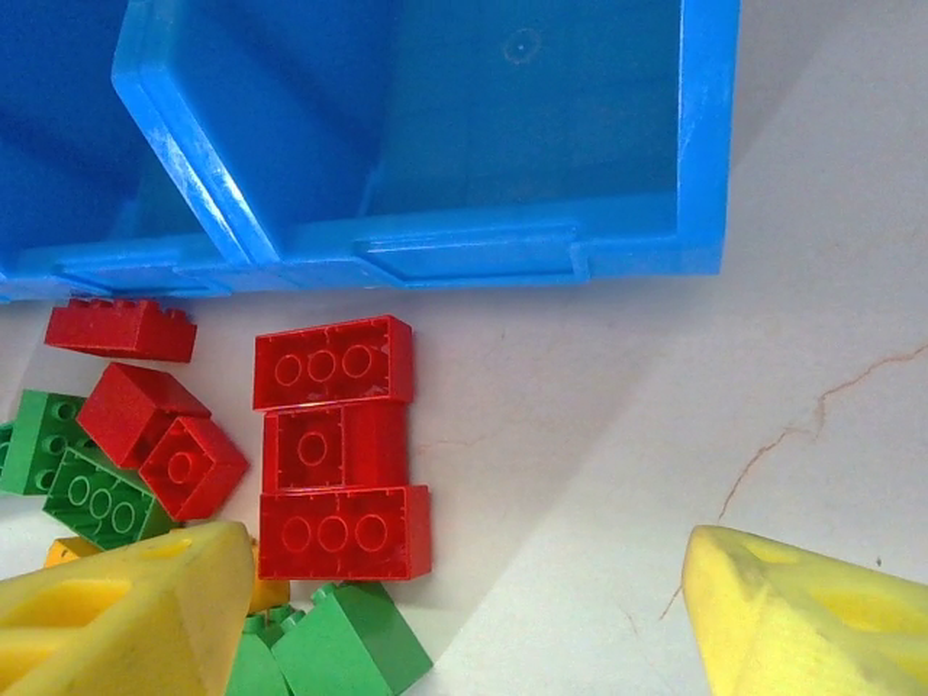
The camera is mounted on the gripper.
From the camera's viewpoint, is the gripper to the left of the translucent blue plastic tray at pixel (411, 144)?
nope
For the gripper to avoid the translucent blue plastic tray at pixel (411, 144), is the correct image-space direction down or up?
down
As seen from the wrist camera, should the long red lego at pixel (345, 532) be pushed left or right so that it lines up with the gripper?
right
In the displayed image, does the long red lego at pixel (345, 532) lie down or up relative to the translucent blue plastic tray at pixel (411, 144)?
down
